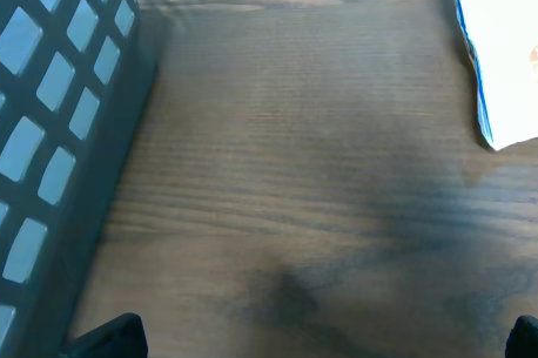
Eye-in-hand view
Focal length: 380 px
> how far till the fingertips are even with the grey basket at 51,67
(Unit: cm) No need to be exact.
10 centimeters
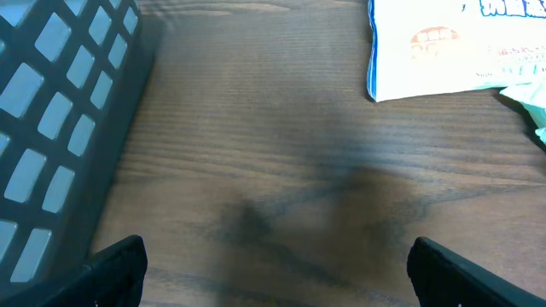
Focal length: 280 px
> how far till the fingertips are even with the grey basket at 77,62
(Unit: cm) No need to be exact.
10 centimeters
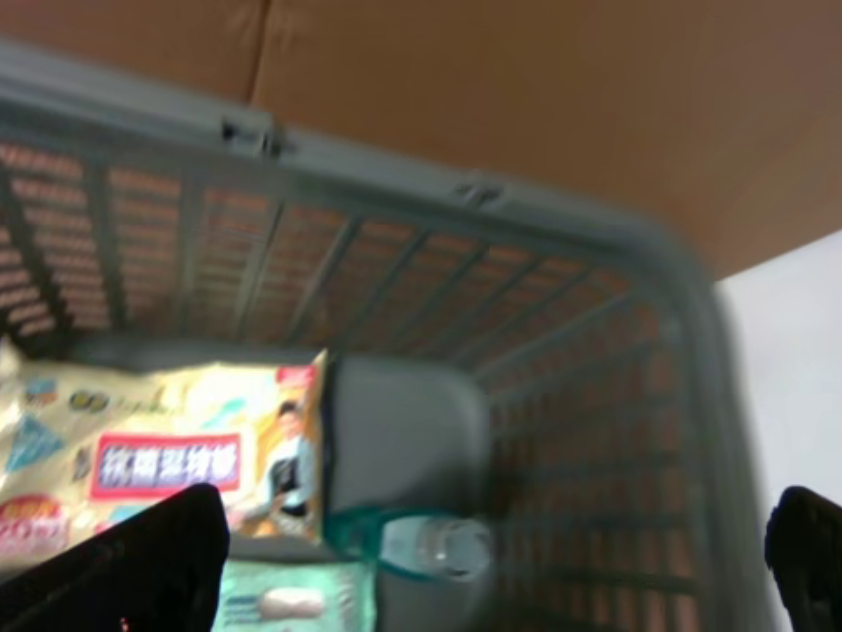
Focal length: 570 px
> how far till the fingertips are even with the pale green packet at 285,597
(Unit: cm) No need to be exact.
18 centimeters
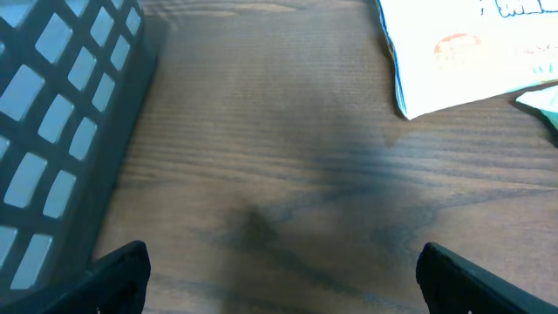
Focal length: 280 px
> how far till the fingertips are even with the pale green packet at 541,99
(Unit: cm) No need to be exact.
11 centimeters
